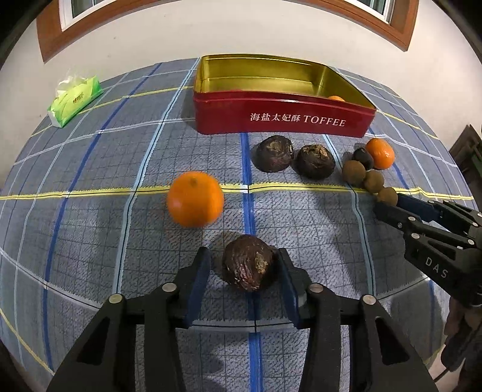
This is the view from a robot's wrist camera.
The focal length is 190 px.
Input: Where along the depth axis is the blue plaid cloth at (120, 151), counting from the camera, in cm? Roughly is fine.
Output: Close to 18 centimetres.
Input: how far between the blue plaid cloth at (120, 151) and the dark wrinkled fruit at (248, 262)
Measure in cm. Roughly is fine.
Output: It comes to 19 centimetres.
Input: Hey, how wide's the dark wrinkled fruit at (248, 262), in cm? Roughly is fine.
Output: Around 3 centimetres across.
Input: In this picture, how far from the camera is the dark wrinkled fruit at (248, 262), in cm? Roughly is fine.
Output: The depth is 10 centimetres.
